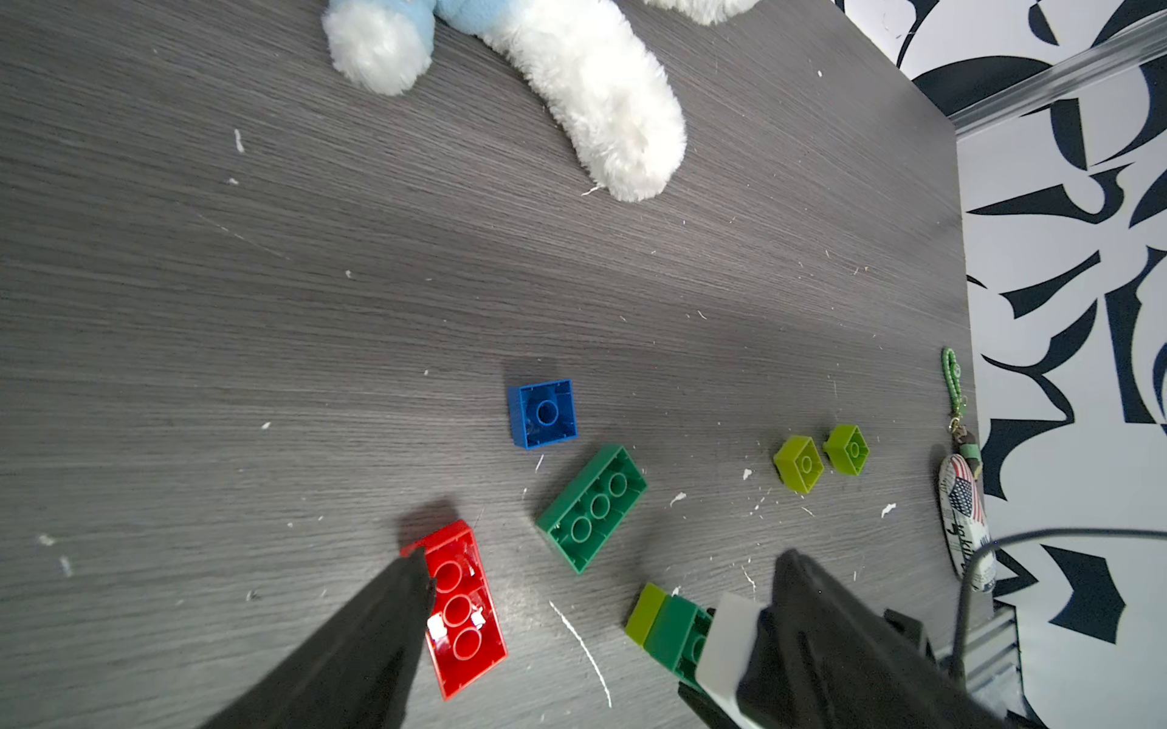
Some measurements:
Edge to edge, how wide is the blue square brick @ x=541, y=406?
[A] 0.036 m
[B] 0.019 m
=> A
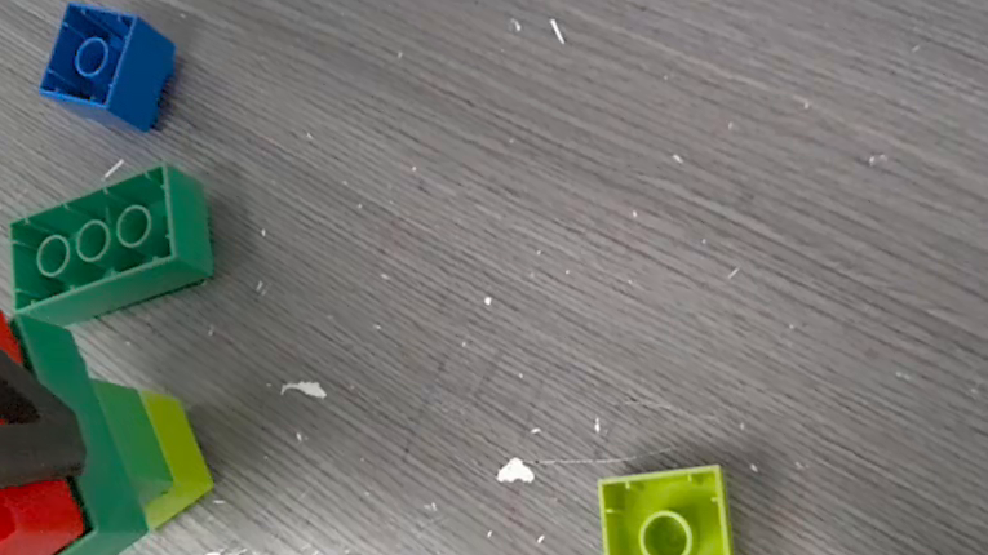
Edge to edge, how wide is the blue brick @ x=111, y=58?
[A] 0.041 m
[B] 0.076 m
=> A
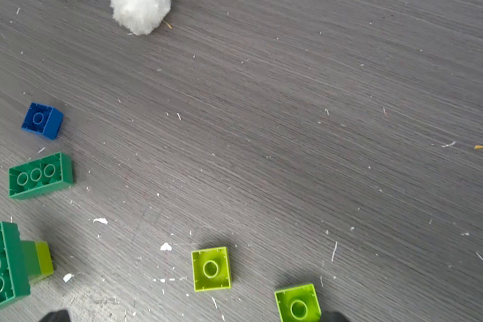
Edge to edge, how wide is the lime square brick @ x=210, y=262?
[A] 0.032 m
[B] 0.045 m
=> A
